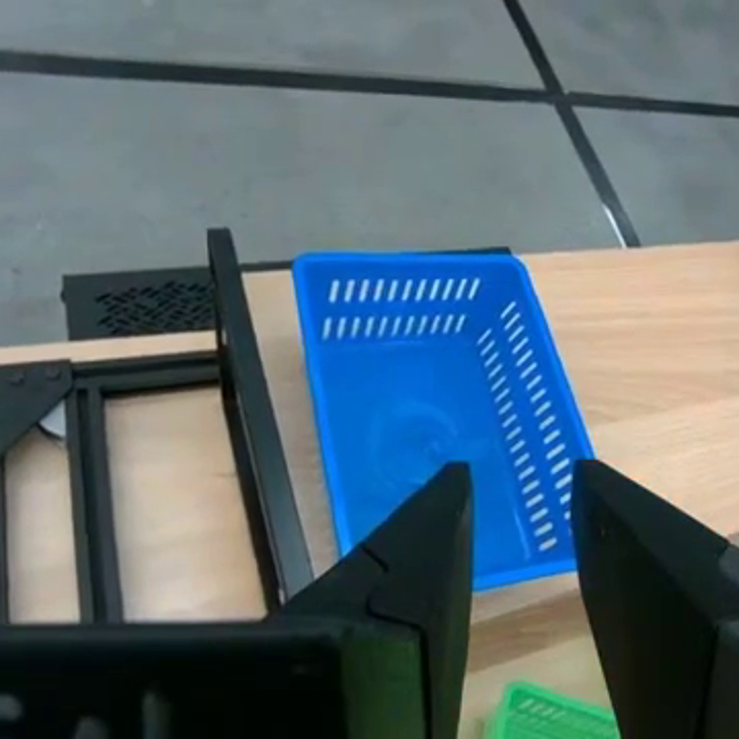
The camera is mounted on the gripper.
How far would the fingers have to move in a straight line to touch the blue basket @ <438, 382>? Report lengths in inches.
Roughly 8.9 in.
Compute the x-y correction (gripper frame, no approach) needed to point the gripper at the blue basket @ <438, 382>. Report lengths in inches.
0.9 in to the left; 2.4 in down.
